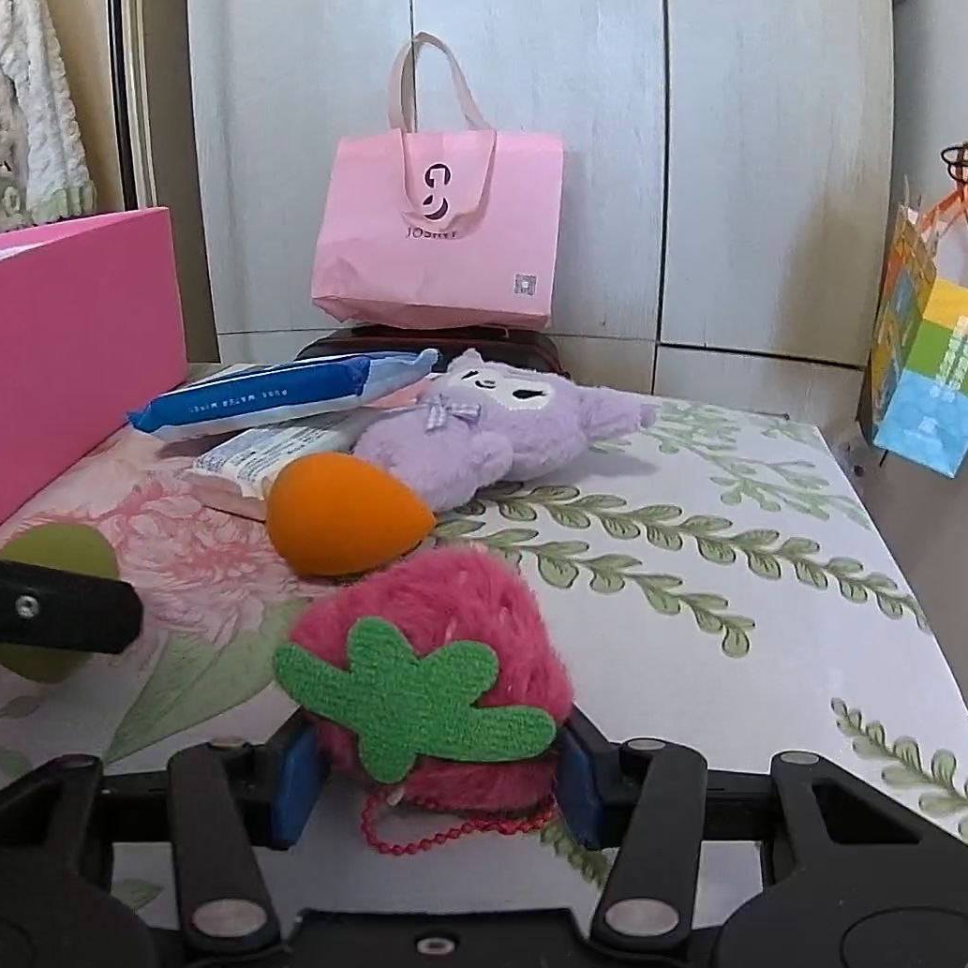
Input: Work out how far the colourful bag seen at <945, 362> is from the camera's viewpoint.
Output: 0.508 m.
Input: Planning a pinch grasp: is the pink plush strawberry narrower than the 0.032 m finger gap?
Output: No.
Input: hey which is further back, the pink bag seen at <438, 228> or the pink plush strawberry
Output: The pink bag.
